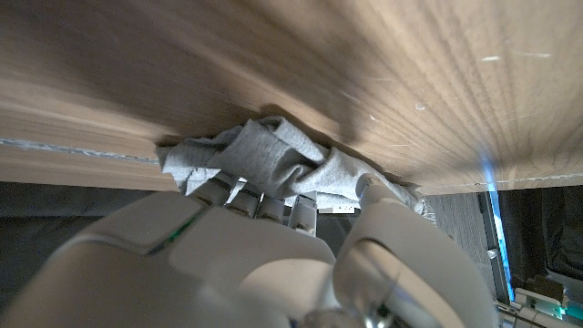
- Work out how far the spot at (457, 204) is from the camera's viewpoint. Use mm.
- Around 1603 millimeters.
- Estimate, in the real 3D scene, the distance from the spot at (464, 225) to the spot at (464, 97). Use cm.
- Around 199.1 centimeters.
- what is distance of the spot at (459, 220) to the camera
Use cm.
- Around 157.9 centimeters.
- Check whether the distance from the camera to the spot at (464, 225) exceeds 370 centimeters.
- No.
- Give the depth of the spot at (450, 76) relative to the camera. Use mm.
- Around 79 millimeters.
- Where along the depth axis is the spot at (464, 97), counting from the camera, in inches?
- Around 3.7 inches.
